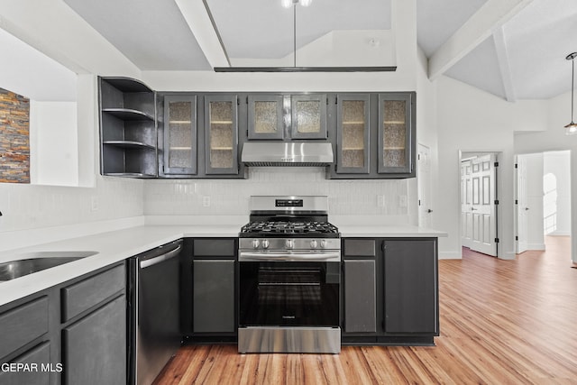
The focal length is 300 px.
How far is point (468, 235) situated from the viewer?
22.2 feet

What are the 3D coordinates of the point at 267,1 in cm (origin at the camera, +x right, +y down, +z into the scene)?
(-21, -192, 297)

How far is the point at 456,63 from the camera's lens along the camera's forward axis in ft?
17.2

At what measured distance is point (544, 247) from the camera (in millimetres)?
6703

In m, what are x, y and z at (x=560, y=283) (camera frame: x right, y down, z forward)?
(3.76, 1.26, 4.10)

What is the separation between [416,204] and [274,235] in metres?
3.15

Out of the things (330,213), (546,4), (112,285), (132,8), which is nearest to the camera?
(112,285)

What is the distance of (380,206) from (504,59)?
3.83 meters

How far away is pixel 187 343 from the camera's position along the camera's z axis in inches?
97.1

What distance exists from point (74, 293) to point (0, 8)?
162cm

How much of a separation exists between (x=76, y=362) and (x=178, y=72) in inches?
107

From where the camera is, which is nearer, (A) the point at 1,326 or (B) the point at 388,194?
(A) the point at 1,326

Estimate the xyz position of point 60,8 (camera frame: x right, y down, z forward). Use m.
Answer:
(-1.56, -1.26, 2.03)

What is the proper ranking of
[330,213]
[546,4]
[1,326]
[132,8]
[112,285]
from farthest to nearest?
[546,4] > [330,213] > [132,8] > [112,285] > [1,326]

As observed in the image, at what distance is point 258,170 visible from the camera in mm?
3115

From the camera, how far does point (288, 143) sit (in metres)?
2.76

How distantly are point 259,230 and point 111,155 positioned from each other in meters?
1.46

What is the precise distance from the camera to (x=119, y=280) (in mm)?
1586

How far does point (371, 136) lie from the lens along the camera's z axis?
9.24ft

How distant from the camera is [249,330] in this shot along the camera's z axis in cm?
237

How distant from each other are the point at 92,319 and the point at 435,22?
5.32 m

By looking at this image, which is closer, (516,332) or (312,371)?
(312,371)

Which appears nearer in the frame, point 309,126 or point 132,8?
point 132,8
